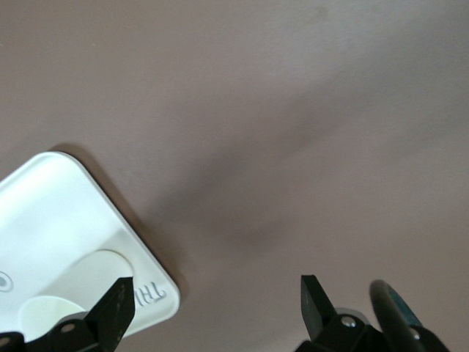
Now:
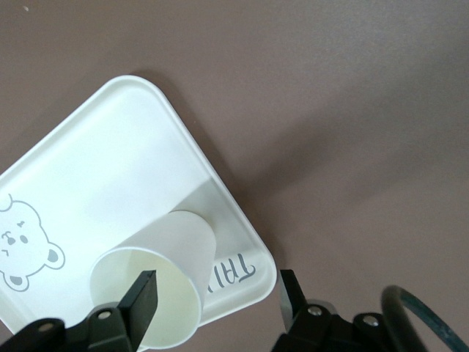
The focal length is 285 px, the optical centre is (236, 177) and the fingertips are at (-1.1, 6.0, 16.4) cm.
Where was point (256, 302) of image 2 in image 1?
[167, 318]
